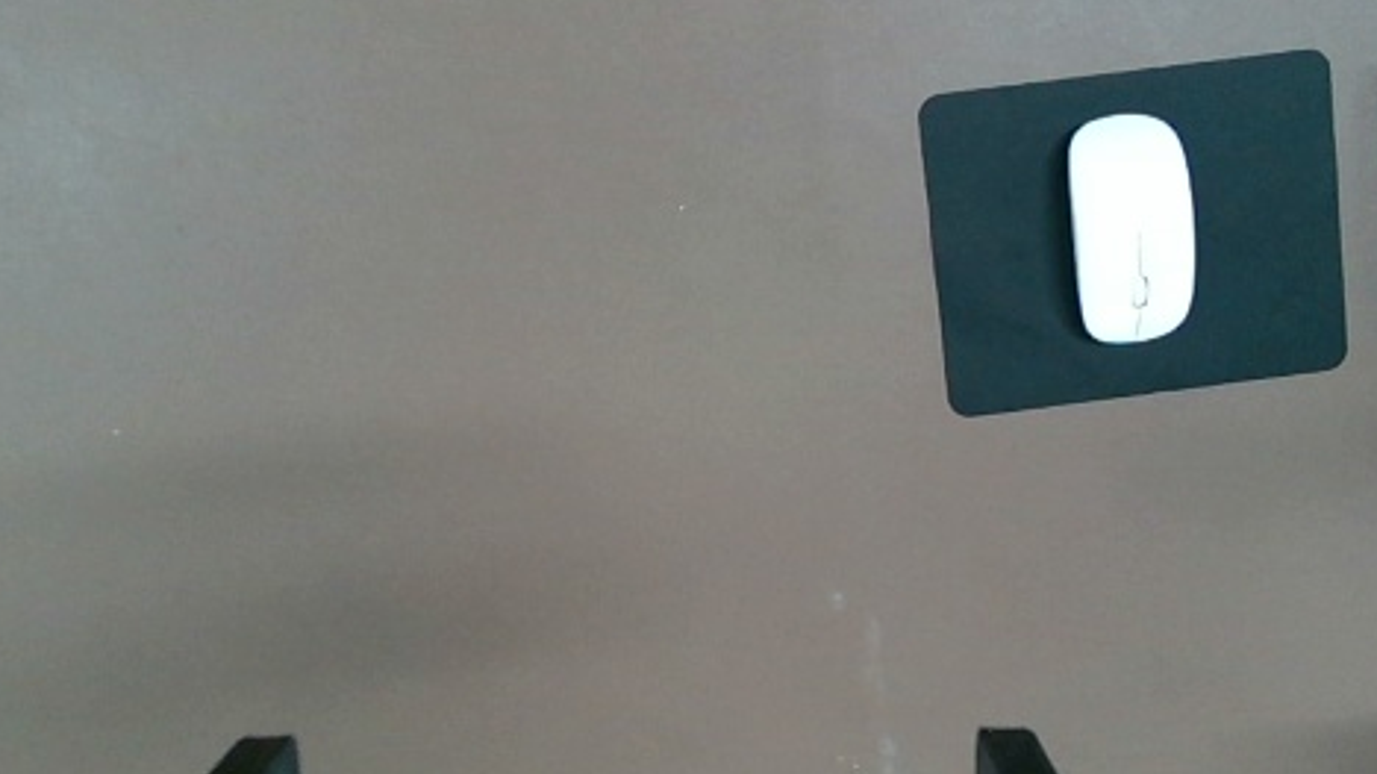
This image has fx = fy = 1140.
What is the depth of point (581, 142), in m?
0.56
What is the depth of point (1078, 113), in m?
0.56
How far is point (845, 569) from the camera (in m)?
0.59
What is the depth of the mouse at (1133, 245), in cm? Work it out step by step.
Actual size ≈ 11.4 cm
Edge pixels: (1125, 113), (1140, 342)
Size in pixels = sqrt((1140 - 1125)^2 + (342 - 113)^2) = 229 px
Depth = focal length * actual size / size in pixels = 1140 * 11.4 / 229 = 56.8 cm
